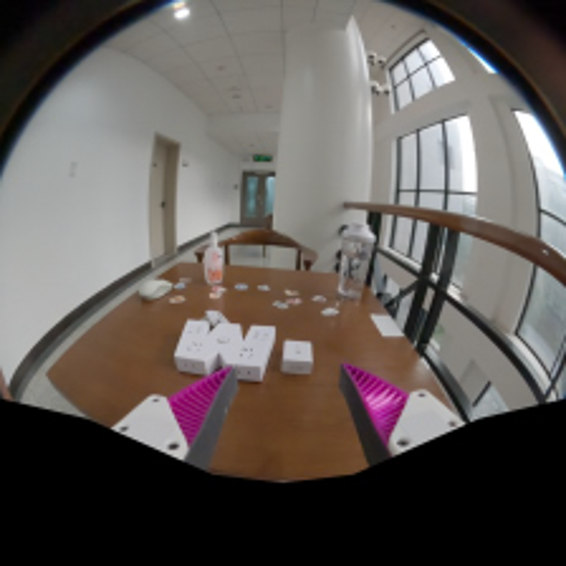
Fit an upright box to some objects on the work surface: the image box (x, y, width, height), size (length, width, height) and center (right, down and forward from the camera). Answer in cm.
1. white cube socket: [222, 326, 53, 56], [10.4, 6.0, 3.4], [-4.6, 11.1, 33.4] cm

